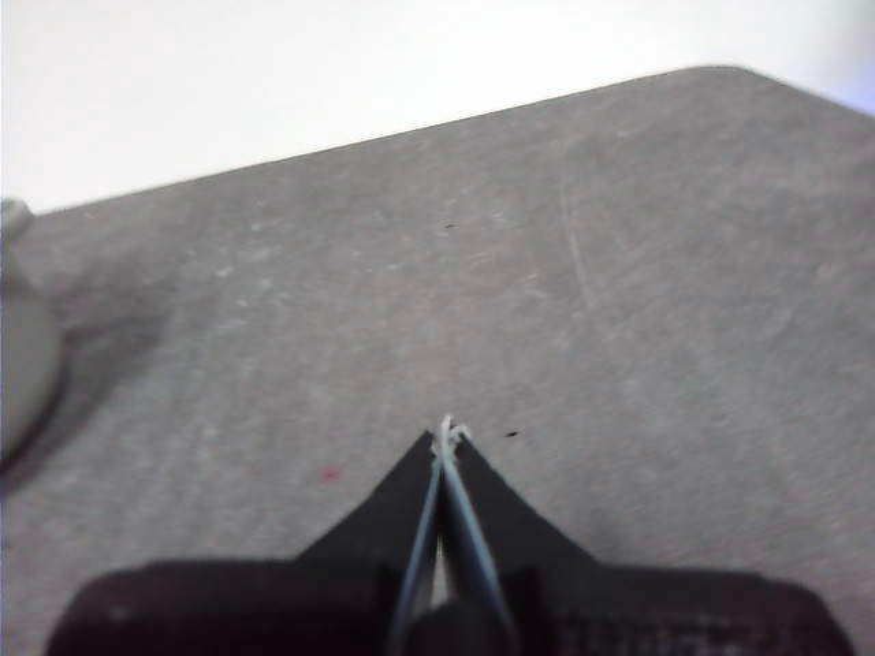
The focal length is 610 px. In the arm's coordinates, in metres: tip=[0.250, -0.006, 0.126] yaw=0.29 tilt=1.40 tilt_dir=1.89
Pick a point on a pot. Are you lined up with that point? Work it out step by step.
Pot: pixel (25, 358)
Spot straight below the gripper: below the image
Gap right in the image ≈ -0.247 m
Gap up in the image ≈ 0.182 m
Image right, in the arm's axes = (cos(yaw), sin(yaw)) = (cos(0.29), sin(0.29)) = (0.958, 0.286)
Image up, in the arm's axes = (-sin(yaw), cos(yaw)) = (-0.286, 0.958)
Move = gap right * image right + gap up * image up = -0.247 * (0.958, 0.286) + 0.182 * (-0.286, 0.958) = (-0.289, 0.104) m
Goal = tip + move = (0.250, -0.006) + (-0.289, 0.104) = (-0.039, 0.098) m
Length of the move = sqrt((-0.289)^2 + 0.104^2) = 0.307 m
Lined up (within 0.02 m)? 0.307 >= 0.02, so no
